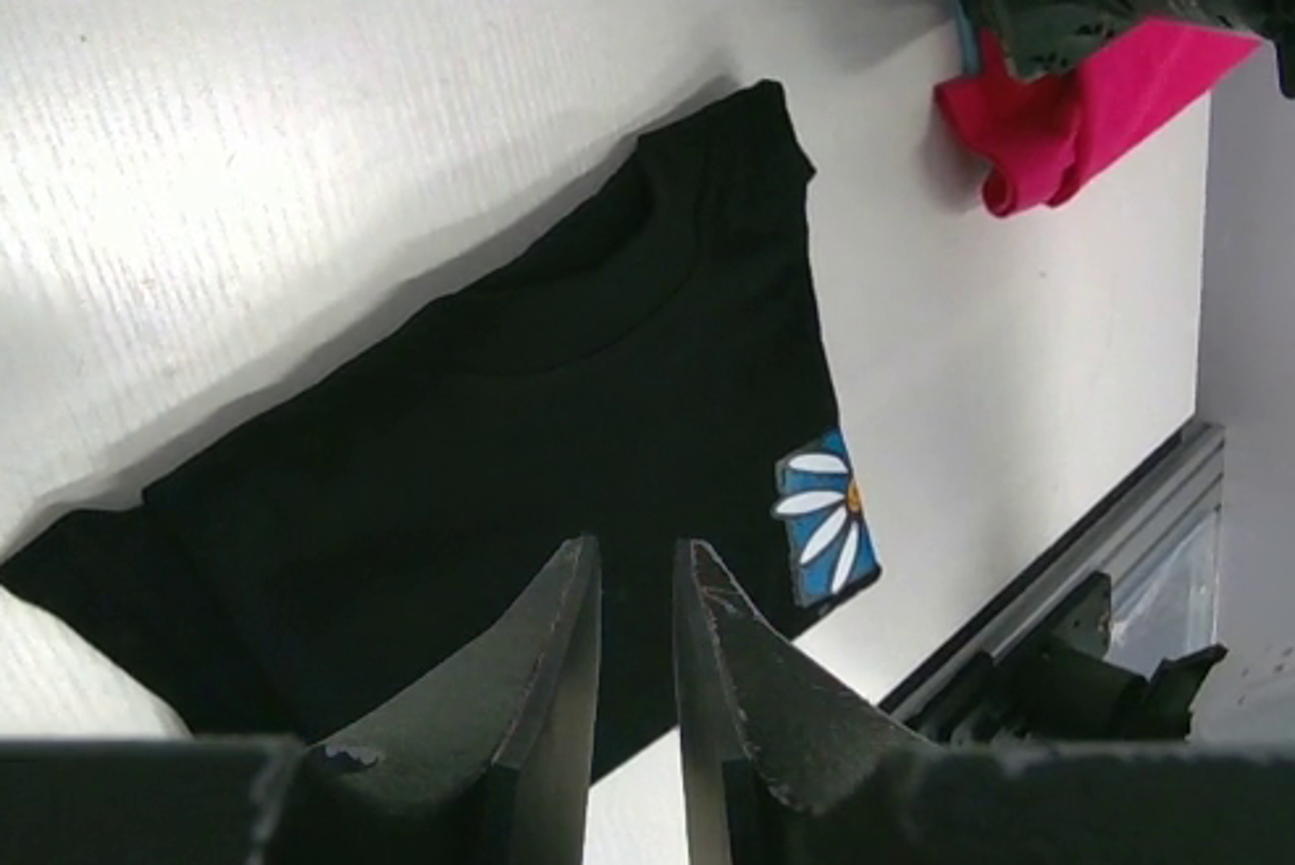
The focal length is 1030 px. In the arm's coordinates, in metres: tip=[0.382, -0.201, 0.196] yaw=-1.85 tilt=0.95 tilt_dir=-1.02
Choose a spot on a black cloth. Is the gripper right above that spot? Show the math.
Black cloth: pixel (623, 387)
Spot straight below the gripper: (188, 392)
Offset right in the image ≈ 0.125 m
Offset up in the image ≈ -0.011 m
Image right, in the arm's axes = (cos(yaw), sin(yaw)) = (cos(-1.85), sin(-1.85)) = (-0.276, -0.961)
Image up, in the arm's axes = (-sin(yaw), cos(yaw)) = (0.961, -0.276)
Move = offset right × image right + offset up × image up = 0.125 × (-0.276, -0.961) + (-0.011) × (0.961, -0.276) = (-0.045, -0.117) m
New position = tip + move = (0.382, -0.201) + (-0.045, -0.117) = (0.337, -0.318) m
Distance to move = √((-0.045)² + (-0.117)²) = 0.125 m
Lined up (within 0.02 m)? 0.125 ≥ 0.02, so no
